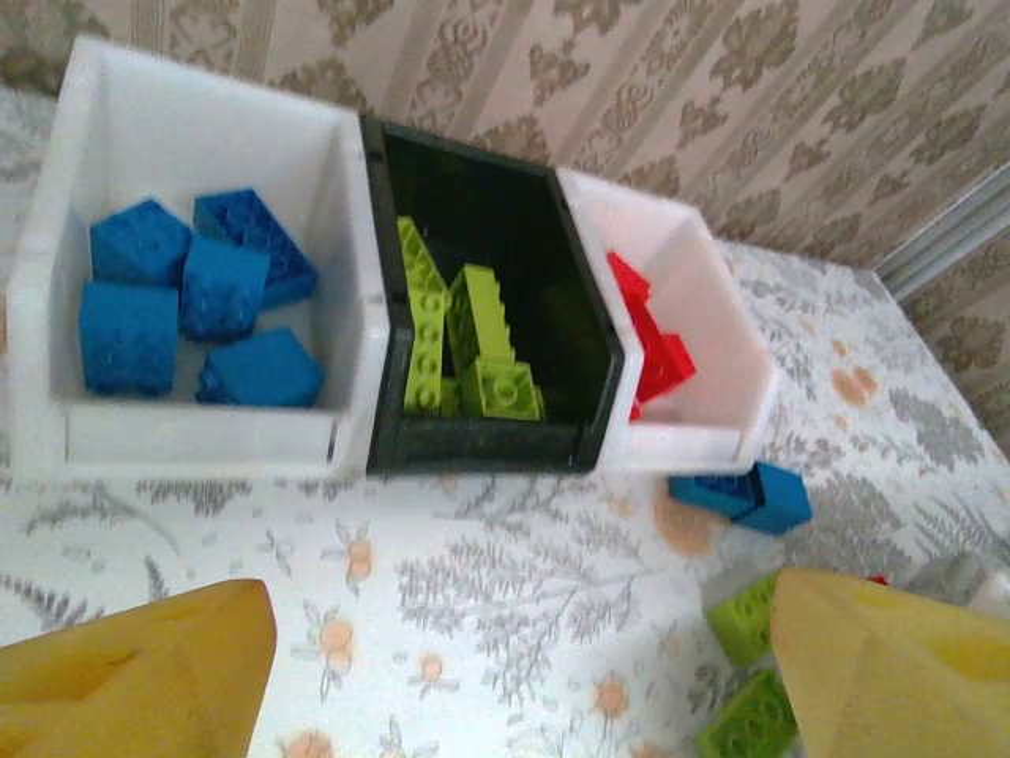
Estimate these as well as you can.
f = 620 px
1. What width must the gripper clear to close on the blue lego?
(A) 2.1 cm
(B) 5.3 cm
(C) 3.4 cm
C
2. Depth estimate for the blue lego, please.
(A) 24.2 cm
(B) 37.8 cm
B
